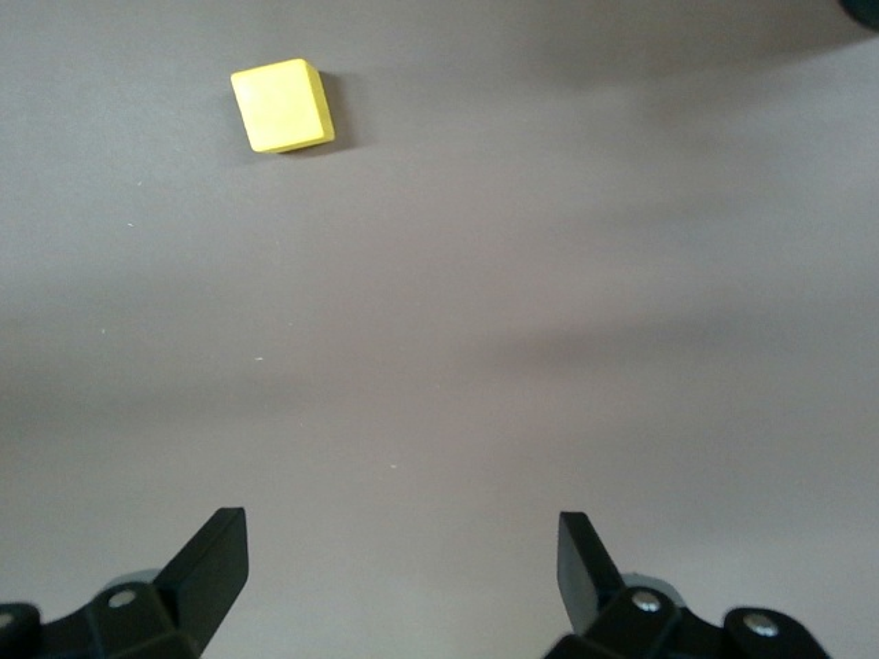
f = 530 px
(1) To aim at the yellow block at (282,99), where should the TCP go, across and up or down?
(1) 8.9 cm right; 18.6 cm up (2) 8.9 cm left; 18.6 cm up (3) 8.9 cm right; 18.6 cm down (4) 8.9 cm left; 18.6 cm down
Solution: 2
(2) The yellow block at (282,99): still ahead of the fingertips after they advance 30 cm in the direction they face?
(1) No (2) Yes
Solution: 1
